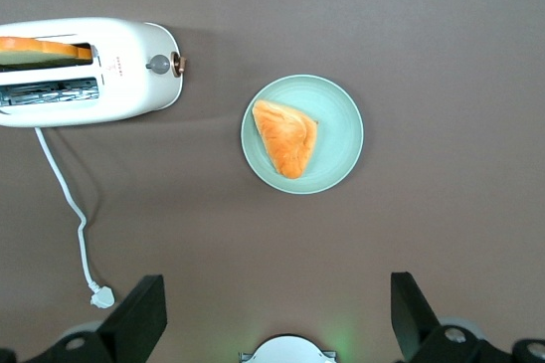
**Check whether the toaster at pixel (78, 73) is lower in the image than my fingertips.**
No

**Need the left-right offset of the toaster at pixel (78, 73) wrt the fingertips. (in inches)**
Left 10.7 inches

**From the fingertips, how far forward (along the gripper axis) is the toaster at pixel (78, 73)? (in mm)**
Approx. 325 millimetres

